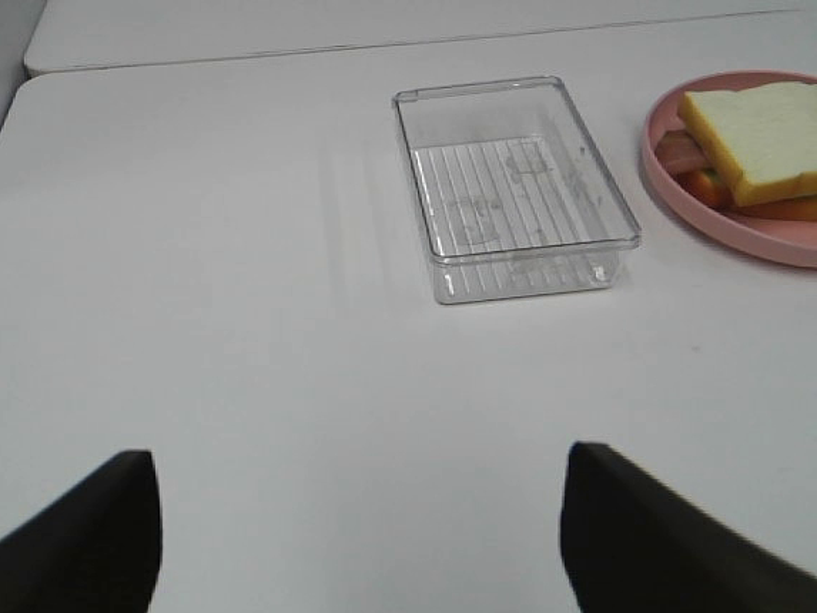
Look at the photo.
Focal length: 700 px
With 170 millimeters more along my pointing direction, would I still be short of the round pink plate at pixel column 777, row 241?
Yes
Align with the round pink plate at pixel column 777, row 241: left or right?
Right
